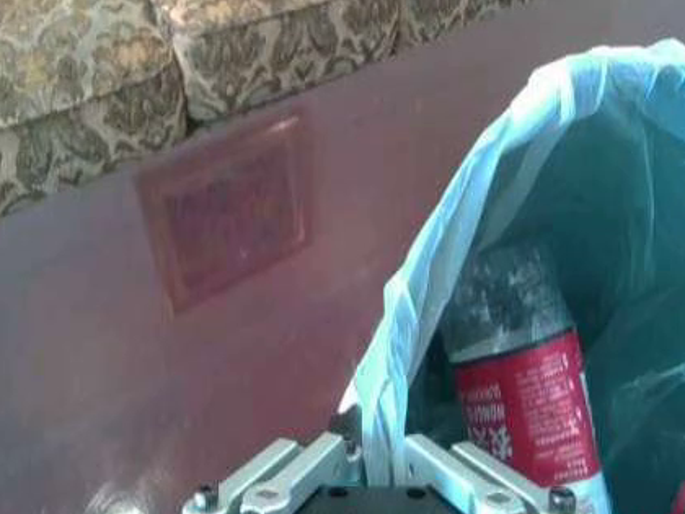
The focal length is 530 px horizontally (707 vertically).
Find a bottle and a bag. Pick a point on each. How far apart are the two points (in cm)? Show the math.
Bottle: at (527, 398), depth ~ 25.1 cm
Bag: at (576, 147), depth ~ 25.8 cm
Difference across the image ~ 9.4 cm
Depth difference = 25.8 - 25.1 = 0.7 cm
Total distance = sqrt(difference across the image**2 + depth difference**2) = sqrt(9.4**2 + 0.7**2) = 9.4 cm
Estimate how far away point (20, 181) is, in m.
1.031
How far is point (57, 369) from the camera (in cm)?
55.6
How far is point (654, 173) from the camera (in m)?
0.259
